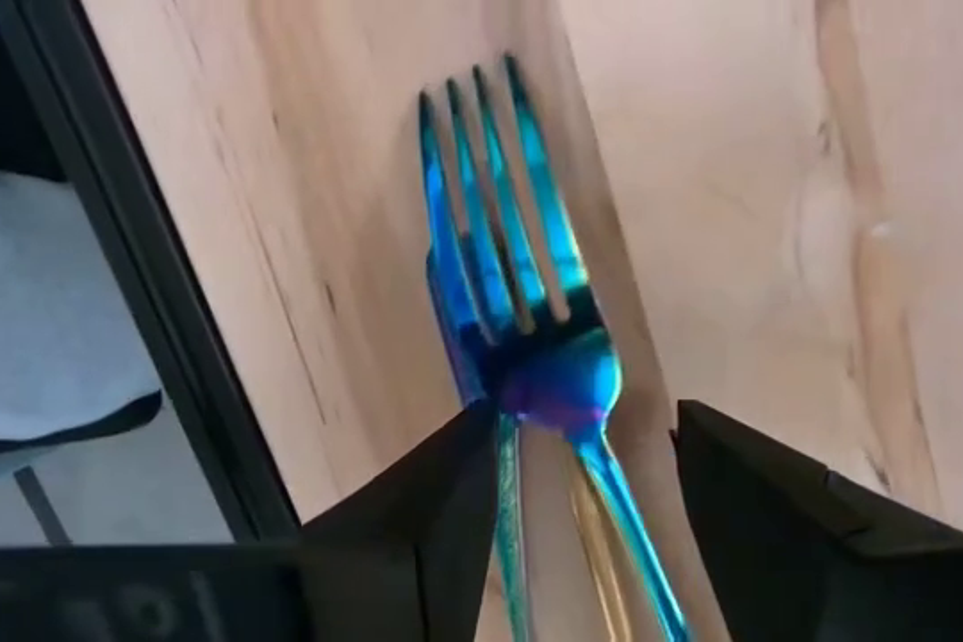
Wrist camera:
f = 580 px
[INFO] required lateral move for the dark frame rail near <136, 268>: Left.
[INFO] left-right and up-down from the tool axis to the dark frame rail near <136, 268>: 10.4 cm left, 2.0 cm up.
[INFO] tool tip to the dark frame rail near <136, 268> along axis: 3.3 cm.
